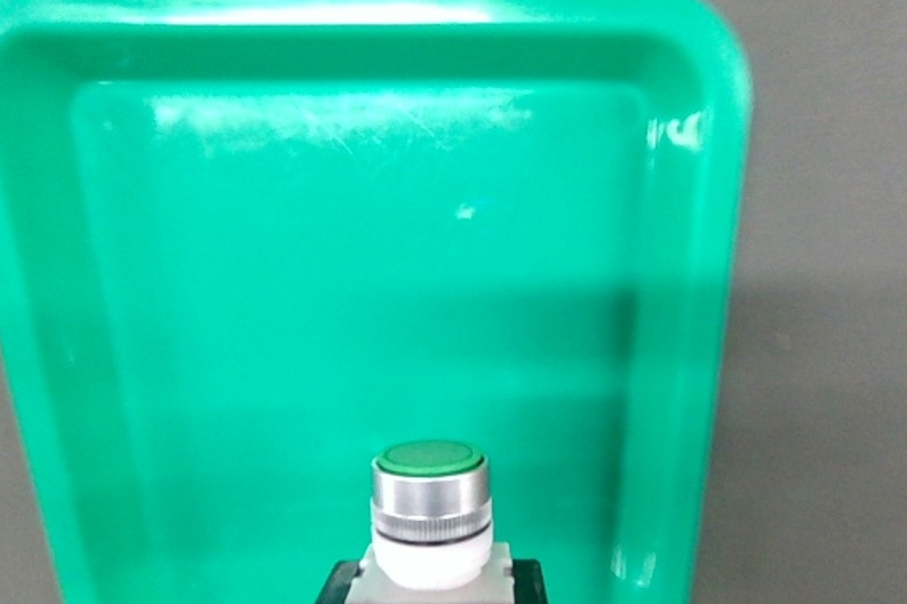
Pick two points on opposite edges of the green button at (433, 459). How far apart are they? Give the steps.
True size ≈ 2.5 cm
Edges: (377, 459), (483, 459)
Size in pixels = 483 − 377 = 106 px
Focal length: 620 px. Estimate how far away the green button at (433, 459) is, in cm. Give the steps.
Distance from the camera = focal length × true size ÷ size in pixels = 620 × 2.5 ÷ 106 = 14.6 cm
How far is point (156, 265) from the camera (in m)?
0.247
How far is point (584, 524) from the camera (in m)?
0.279
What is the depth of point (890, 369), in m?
0.257
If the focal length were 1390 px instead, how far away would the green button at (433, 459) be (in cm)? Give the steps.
Distance from the camera = focal length × true size ÷ size in pixels = 1390 × 2.5 ÷ 106 = 32.8 cm
